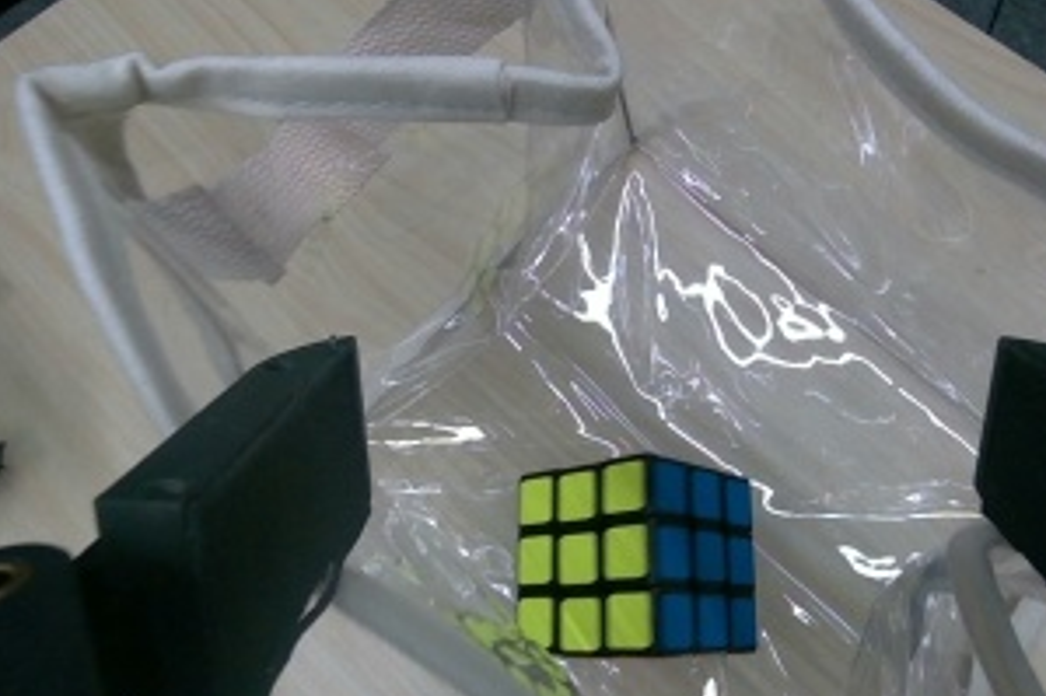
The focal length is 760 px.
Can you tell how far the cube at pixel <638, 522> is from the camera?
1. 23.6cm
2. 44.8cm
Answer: 1.
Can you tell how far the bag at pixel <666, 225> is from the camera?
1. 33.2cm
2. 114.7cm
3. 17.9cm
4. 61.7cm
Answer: 1.
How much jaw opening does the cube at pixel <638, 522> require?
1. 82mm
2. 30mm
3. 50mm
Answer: 1.
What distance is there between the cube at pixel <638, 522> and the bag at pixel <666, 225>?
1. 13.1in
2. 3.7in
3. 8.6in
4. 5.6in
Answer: 4.
